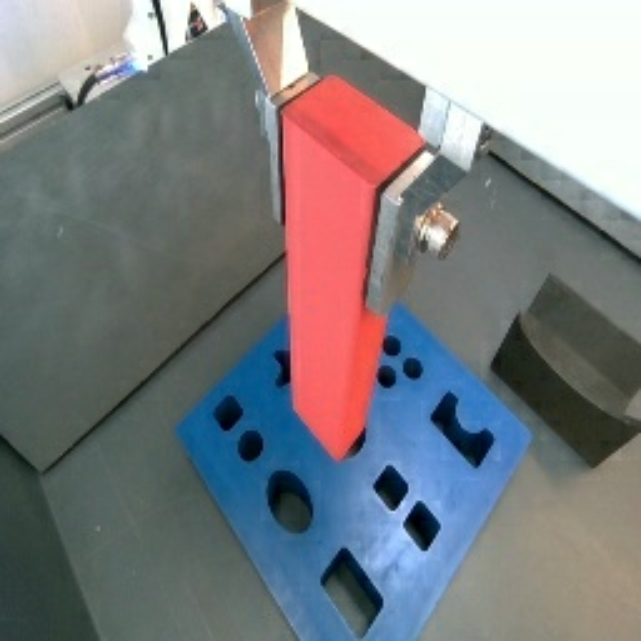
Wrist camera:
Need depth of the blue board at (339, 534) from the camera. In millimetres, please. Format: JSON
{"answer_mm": 311}
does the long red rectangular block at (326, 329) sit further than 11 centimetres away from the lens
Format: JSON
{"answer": true}
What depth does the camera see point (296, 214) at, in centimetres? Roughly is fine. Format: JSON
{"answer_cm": 14}
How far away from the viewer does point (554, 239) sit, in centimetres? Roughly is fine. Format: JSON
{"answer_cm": 51}
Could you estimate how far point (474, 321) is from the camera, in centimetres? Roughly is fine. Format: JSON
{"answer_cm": 45}
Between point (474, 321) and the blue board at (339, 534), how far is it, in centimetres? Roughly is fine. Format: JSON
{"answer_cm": 25}
